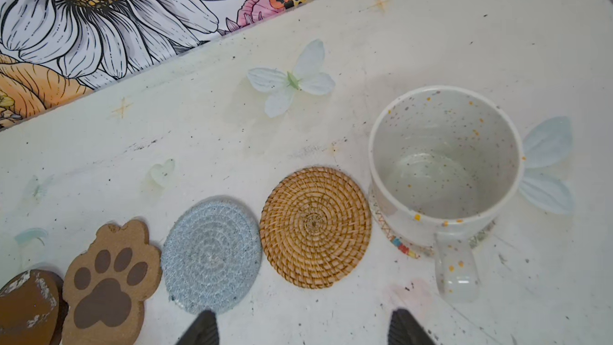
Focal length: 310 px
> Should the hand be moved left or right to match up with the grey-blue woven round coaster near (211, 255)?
left
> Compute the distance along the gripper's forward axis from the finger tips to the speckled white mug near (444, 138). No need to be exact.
17 centimeters
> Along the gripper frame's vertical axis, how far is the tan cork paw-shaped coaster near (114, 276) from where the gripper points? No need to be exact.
17 centimeters down
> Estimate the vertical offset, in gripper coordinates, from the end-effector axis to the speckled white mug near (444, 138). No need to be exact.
2 centimeters down
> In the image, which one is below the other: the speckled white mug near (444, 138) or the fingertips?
the fingertips
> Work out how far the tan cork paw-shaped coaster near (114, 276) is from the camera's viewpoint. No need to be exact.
32 centimeters
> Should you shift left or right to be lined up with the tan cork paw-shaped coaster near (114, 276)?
left
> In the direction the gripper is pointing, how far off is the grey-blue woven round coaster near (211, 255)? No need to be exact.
16 centimeters
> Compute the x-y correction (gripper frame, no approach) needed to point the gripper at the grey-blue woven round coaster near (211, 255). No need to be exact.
9 centimeters to the left and 14 centimeters down
